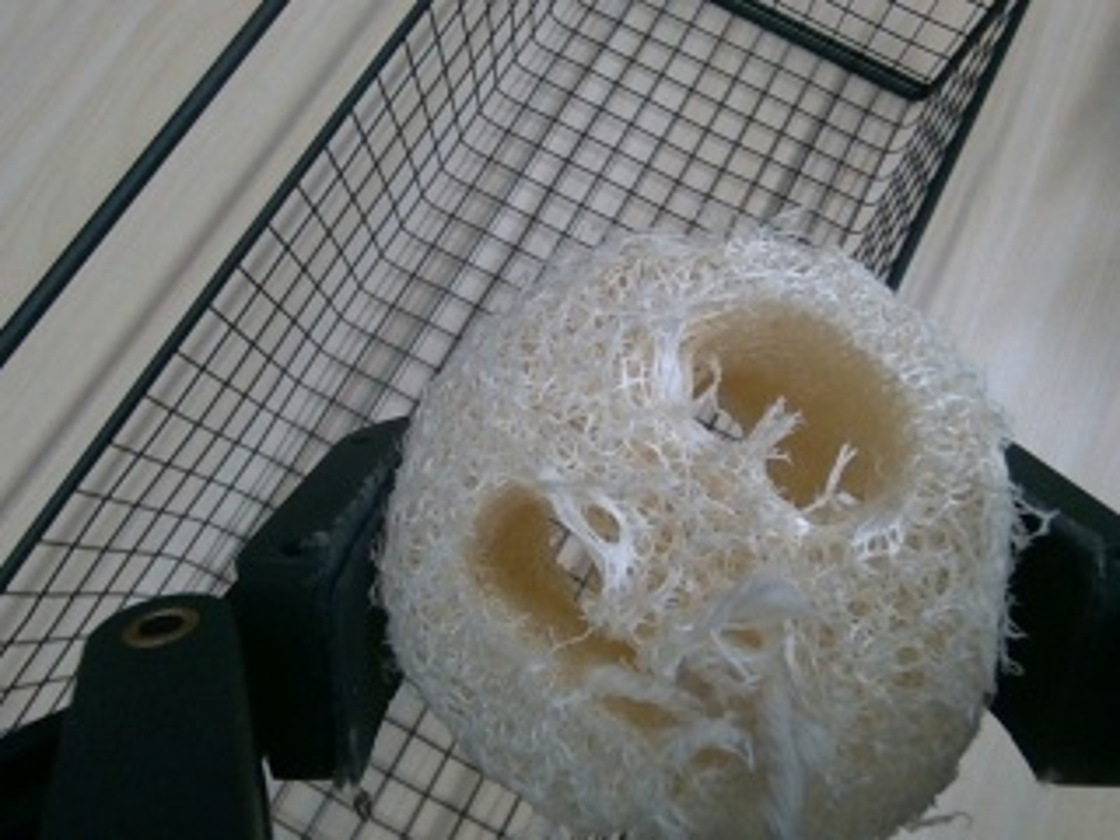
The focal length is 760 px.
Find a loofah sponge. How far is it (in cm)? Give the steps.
Location: (701, 519)
Edge pixels: (390, 533), (1013, 533)
Size in pixels = 1013 − 390 = 623 px
Physical size ≈ 5.9 cm
Distance from the camera = focal length × physical size / size in pixels = 760 × 5.9 / 623 = 7.2 cm
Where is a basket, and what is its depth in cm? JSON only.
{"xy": [547, 124], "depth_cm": 28.5}
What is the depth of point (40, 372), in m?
0.252
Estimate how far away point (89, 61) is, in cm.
27.8
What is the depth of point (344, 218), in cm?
26.9
